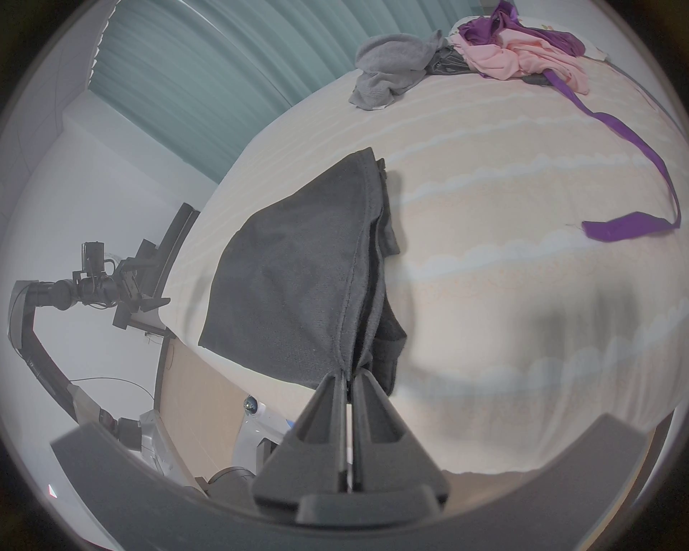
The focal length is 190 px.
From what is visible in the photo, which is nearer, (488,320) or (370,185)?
(488,320)

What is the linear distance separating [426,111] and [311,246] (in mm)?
256

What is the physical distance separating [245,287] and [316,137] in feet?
1.172

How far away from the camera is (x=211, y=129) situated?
4.403 feet

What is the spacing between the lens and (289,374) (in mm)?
131

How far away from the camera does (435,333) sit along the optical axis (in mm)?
103

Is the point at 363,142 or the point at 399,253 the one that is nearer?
the point at 399,253

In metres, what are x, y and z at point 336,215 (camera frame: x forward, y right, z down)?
(0.165, -0.007, -0.055)

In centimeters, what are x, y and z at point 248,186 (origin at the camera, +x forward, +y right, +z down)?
(46.4, -27.4, -25.4)

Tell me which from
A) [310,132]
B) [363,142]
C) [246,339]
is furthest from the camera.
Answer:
[310,132]

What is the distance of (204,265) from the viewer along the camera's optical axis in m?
0.407

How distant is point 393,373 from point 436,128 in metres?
0.259

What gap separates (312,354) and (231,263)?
0.203 metres

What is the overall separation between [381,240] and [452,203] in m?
0.067

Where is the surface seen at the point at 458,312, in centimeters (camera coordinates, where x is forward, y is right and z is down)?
(10.0, 6.8, 2.2)

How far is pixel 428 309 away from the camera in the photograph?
111 mm

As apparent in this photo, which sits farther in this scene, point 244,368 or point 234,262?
point 234,262

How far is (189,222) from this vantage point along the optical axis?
6.059 ft

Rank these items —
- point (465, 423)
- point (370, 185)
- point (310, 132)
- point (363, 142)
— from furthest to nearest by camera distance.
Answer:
point (310, 132)
point (363, 142)
point (370, 185)
point (465, 423)

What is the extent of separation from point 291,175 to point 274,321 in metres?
0.285

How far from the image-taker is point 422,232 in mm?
135

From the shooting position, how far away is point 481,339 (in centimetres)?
8.7

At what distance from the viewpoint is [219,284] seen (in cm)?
25.1
